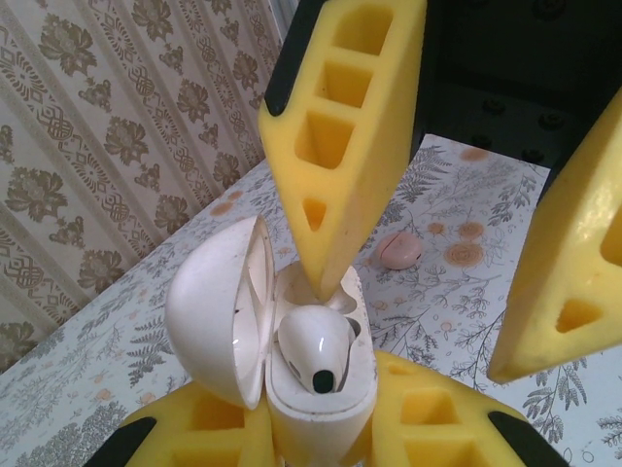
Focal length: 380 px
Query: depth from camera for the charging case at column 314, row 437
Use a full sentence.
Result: The charging case at column 314, row 437 has a depth from the camera of 6.2cm.
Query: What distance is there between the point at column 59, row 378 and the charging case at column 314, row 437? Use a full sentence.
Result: Taking depth into account, the point at column 59, row 378 and the charging case at column 314, row 437 are 48.7cm apart.
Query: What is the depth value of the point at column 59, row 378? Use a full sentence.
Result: The picture puts the point at column 59, row 378 at a depth of 42.9cm.
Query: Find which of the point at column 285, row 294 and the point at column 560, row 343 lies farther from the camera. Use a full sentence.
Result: Checking the point at column 285, row 294 against the point at column 560, row 343, the farther from the camera turns out to be the point at column 285, row 294.
